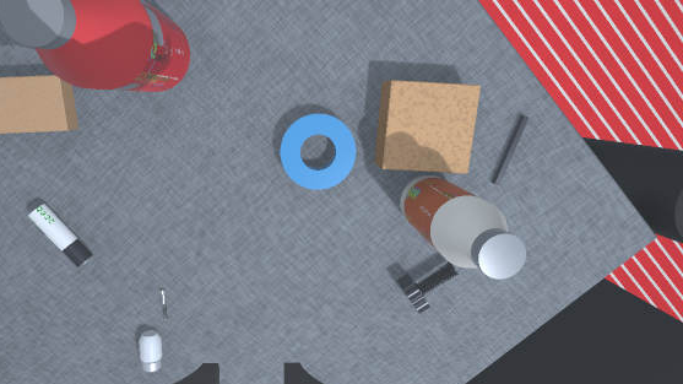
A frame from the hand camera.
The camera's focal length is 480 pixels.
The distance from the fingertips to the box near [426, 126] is 29.2 centimetres.
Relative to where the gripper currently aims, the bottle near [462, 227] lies 13.6 centimetres to the right and 1.6 centimetres up.
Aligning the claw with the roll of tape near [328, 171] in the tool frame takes 5.5 centimetres to the right and 3.9 centimetres up.
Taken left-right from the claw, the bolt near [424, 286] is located 14.9 centimetres to the right.
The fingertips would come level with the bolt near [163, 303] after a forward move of 28.8 centimetres.
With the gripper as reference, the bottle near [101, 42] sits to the left.
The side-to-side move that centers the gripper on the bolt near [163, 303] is 10.5 centimetres to the left.
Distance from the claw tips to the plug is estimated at 32.7 centimetres.
